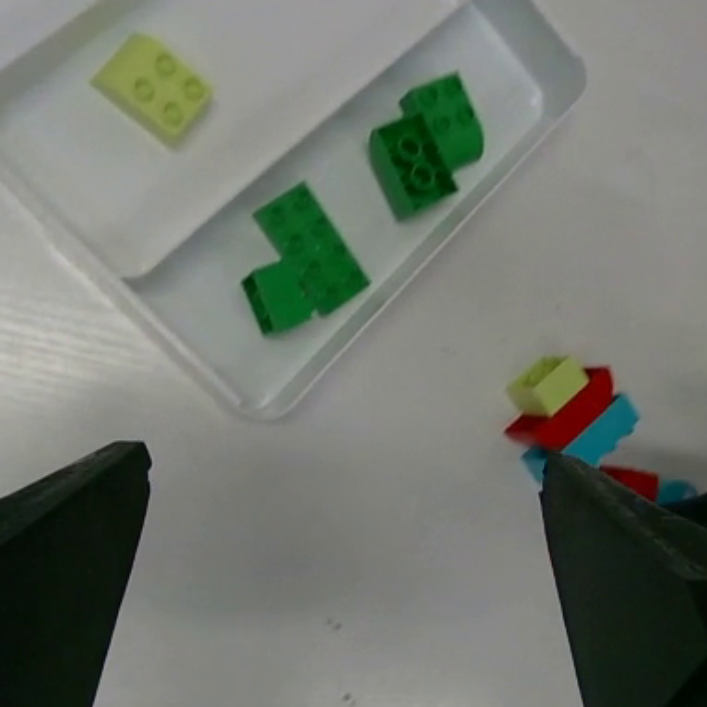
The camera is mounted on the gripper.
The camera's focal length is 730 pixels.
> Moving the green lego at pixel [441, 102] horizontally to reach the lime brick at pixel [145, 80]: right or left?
left
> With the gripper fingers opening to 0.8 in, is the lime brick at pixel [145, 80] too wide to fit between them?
yes
